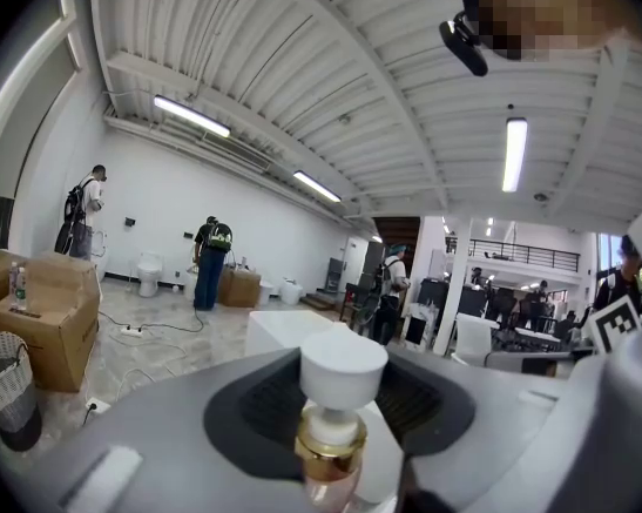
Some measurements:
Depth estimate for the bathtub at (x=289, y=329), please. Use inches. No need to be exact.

50 inches.

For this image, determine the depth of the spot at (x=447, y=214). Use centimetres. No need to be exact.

283 centimetres.

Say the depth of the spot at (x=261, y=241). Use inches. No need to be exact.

152 inches.

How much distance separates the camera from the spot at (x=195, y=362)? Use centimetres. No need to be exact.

122 centimetres.

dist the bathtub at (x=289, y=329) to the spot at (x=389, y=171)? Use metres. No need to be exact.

2.75 metres.

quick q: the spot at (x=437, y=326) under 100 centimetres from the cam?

No.

